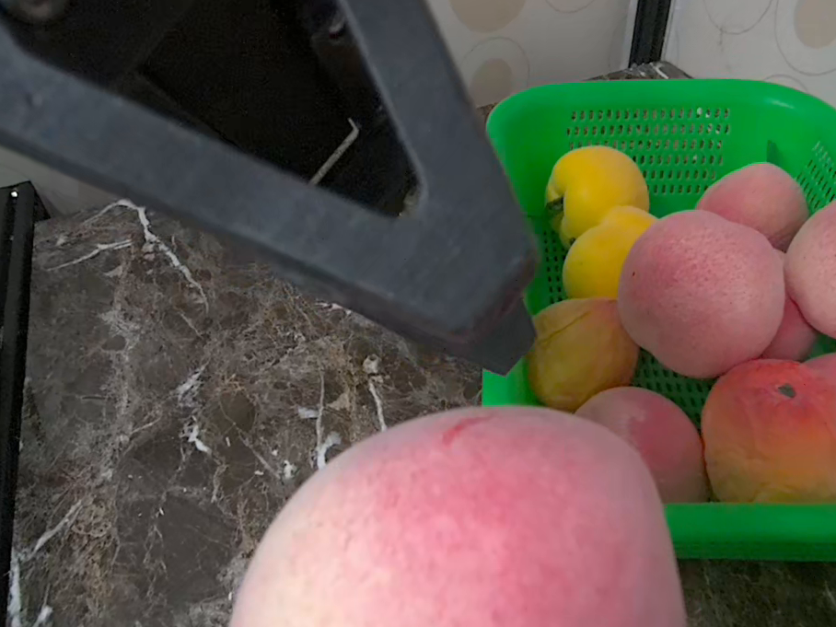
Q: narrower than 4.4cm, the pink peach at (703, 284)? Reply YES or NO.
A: NO
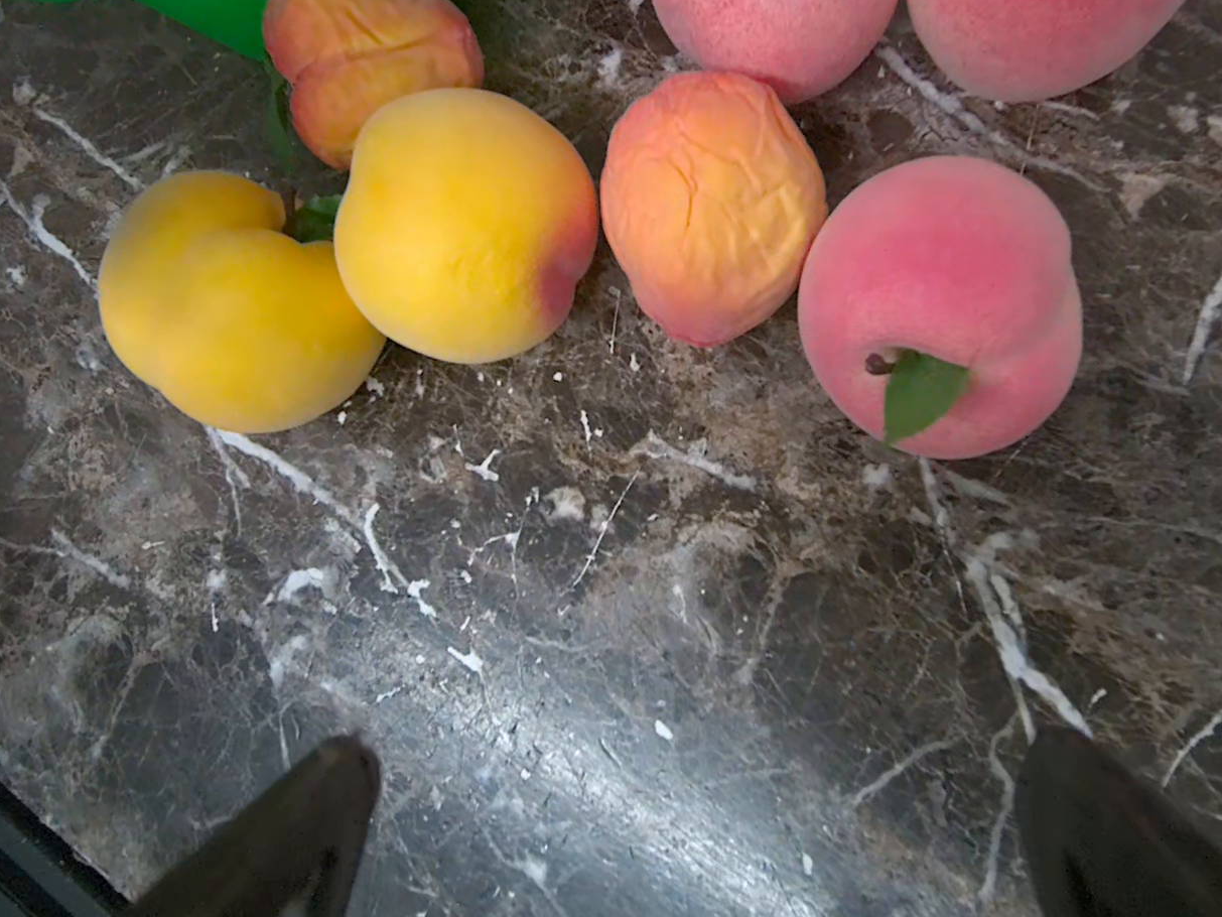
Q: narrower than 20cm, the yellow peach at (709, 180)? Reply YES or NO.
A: YES
